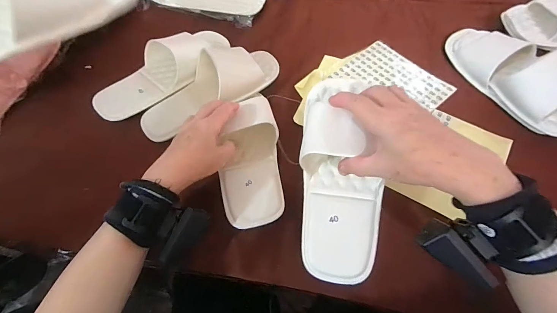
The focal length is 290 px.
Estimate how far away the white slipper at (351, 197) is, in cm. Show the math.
Opposite edges: (339, 78), (344, 284)
Real size parallel to the image plane ≈ 23.6 cm
Size in the image = √((344 - 339)² + (284 - 78)²) = 206 px
Distance from the camera = focal length · real size / size in the image = 290 · 23.6 / 206 = 33.2 cm
